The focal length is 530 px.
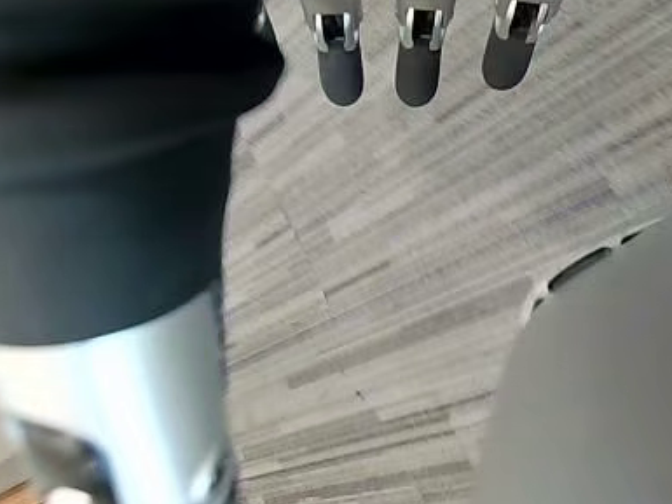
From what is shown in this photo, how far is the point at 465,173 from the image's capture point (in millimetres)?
656

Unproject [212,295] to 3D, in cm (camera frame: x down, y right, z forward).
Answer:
(0.6, -1.7, 7.5)

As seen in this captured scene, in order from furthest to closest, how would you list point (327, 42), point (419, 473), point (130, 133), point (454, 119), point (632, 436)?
point (419, 473)
point (454, 119)
point (327, 42)
point (632, 436)
point (130, 133)

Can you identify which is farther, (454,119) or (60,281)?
(454,119)

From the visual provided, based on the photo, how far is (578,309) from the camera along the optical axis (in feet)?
0.56

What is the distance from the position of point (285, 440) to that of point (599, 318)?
0.92 metres

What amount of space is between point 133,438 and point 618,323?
0.452 feet

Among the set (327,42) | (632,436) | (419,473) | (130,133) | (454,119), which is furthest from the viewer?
(419,473)

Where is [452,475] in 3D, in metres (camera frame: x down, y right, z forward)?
(0.330, 0.174, 0.782)

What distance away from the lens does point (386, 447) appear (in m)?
0.85

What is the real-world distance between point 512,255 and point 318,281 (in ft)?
1.09

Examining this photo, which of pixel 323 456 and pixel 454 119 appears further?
pixel 323 456

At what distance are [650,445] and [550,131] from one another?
0.52 metres

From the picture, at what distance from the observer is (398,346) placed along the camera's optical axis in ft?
2.59

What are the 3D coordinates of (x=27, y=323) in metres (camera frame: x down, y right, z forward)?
(0.008, -0.035, 0.065)

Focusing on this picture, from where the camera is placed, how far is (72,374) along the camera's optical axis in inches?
2.72

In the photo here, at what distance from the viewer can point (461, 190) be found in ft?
2.18

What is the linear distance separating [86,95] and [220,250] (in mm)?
28

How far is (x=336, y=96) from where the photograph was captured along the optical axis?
178 mm

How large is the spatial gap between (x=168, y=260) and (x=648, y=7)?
59.4cm

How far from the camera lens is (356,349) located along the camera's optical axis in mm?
844

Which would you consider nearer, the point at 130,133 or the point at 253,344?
the point at 130,133

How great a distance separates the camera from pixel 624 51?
0.51 m
